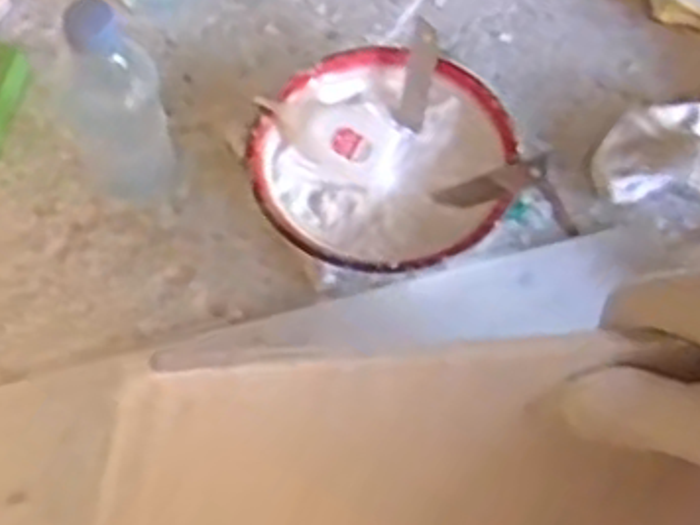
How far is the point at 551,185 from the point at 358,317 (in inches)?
6.44

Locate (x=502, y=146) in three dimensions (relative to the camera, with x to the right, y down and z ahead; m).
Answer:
(0.102, -0.078, 0.787)

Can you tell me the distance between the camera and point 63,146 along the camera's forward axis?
826 millimetres

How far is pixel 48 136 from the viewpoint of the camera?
832 millimetres

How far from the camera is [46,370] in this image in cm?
75.5

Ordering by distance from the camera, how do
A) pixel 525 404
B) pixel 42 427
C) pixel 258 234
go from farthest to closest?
pixel 258 234 > pixel 42 427 > pixel 525 404

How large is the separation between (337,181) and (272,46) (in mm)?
159

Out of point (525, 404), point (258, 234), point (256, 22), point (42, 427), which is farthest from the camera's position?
point (256, 22)

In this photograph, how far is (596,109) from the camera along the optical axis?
0.855 m

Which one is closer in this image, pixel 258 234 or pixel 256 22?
pixel 258 234

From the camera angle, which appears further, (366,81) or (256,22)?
(256,22)

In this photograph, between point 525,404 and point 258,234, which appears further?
point 258,234

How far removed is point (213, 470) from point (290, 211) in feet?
1.488

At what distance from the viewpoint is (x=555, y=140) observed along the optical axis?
0.840 metres

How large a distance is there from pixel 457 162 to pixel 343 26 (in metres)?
0.171

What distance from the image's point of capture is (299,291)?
0.780m

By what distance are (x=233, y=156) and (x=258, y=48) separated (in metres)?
0.114

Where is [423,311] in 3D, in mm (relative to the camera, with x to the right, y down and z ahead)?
(48, 32, 777)

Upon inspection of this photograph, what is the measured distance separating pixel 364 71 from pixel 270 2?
0.138 m

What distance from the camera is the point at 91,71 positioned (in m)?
0.706

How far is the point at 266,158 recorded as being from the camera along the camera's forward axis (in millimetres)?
785

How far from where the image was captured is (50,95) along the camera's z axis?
86.0 cm

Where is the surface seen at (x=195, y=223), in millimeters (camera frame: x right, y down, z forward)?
(-105, -27, 799)
